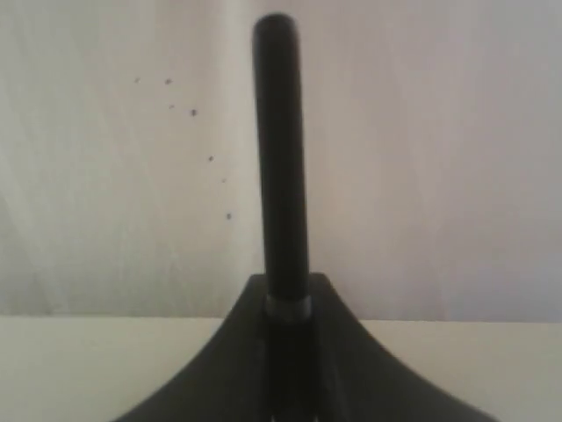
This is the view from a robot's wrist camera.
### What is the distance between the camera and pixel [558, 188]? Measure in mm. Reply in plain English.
Close to 574 millimeters.

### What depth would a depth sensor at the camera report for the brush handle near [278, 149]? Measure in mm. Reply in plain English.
About 88 millimeters from the camera.

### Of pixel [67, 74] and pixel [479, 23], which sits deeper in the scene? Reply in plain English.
Pixel [67, 74] is more distant.

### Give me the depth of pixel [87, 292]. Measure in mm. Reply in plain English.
I'd estimate 932 millimeters.

